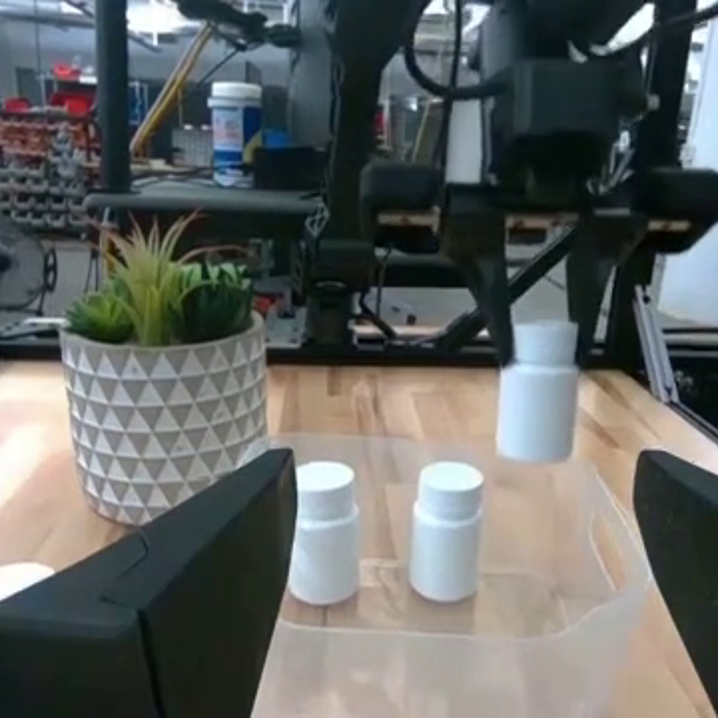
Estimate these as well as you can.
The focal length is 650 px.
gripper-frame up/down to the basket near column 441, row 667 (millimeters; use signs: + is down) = +148
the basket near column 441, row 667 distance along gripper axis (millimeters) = 107
